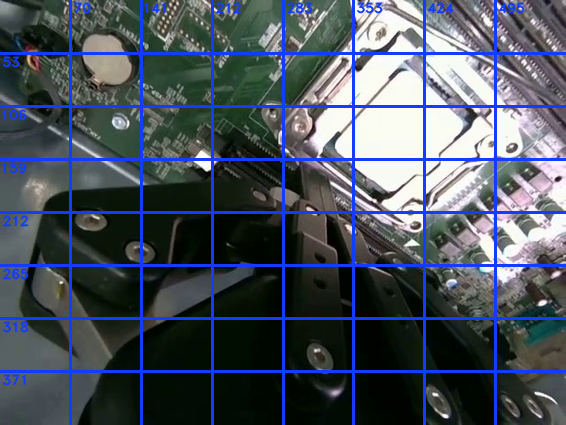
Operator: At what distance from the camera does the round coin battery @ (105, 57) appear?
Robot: 14.1cm
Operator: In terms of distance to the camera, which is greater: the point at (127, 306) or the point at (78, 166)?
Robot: the point at (78, 166)
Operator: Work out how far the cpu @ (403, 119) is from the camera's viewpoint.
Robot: 14.7cm
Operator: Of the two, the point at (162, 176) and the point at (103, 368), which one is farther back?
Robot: the point at (162, 176)
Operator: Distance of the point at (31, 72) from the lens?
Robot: 15.1cm
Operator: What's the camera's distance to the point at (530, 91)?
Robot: 14.4cm
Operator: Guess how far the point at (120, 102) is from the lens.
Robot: 15.7cm
